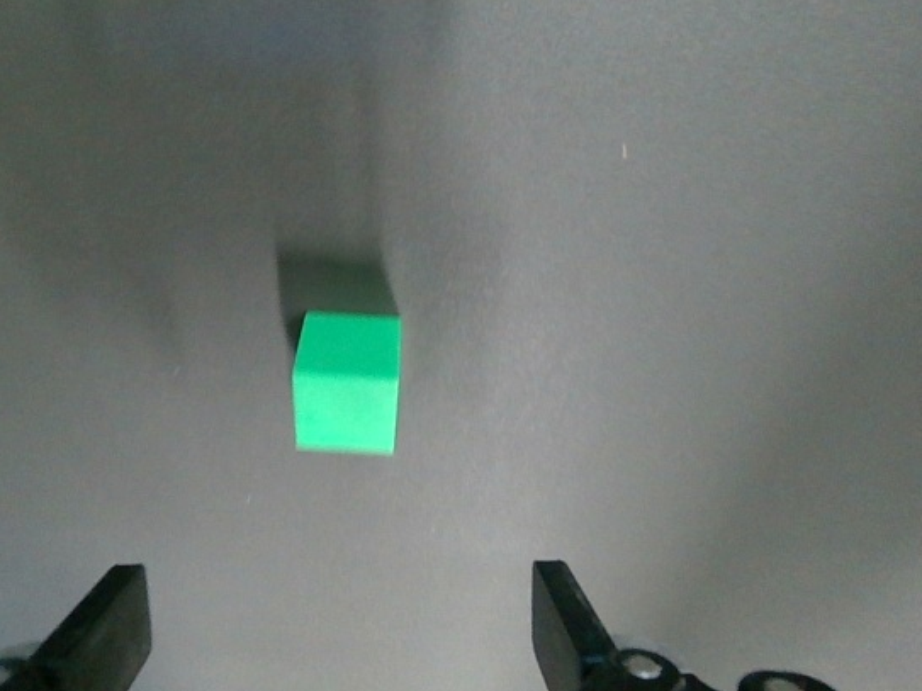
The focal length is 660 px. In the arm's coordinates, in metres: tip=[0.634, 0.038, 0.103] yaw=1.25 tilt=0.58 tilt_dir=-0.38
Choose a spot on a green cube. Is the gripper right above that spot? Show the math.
Green cube: pixel (347, 374)
Going straight down, the gripper lands at: (359, 403)
Gap right in the image ≈ -0.004 m
Gap up in the image ≈ 0.011 m
Image right, in the arm's axes = (cos(yaw), sin(yaw)) = (cos(1.25), sin(1.25)) = (0.315, 0.949)
Image up, in the arm's axes = (-sin(yaw), cos(yaw)) = (-0.949, 0.315)
Move = gap right · image right + gap up · image up = -0.004 · (0.315, 0.949) + 0.011 · (-0.949, 0.315) = (-0.012, 0.000) m
New position = tip + move = (0.634, 0.038) + (-0.012, 0.000) = (0.622, 0.038) m
Distance to move = √((-0.012)² + 0.000²) = 0.012 m
Lined up (within 0.02 m)? 0.012 < 0.02, so yes
